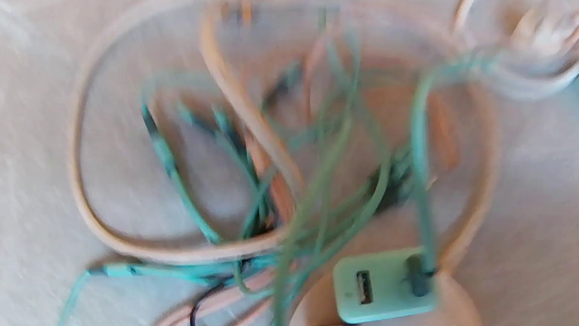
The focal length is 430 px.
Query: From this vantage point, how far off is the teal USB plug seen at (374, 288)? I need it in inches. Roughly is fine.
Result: About 6 inches.
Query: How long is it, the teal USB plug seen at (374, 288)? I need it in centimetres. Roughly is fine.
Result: 4 centimetres or so.
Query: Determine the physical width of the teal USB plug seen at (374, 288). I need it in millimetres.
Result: Roughly 25 millimetres.
